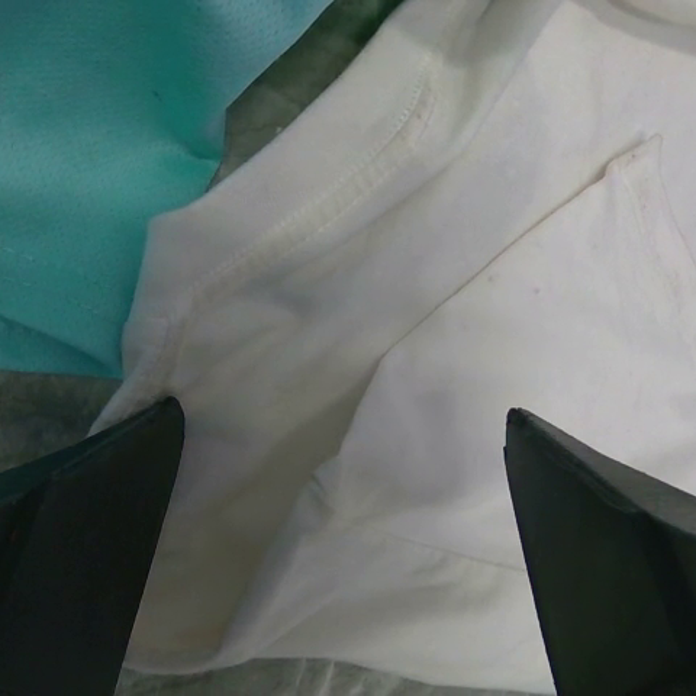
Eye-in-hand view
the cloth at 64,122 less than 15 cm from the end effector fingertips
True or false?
True.
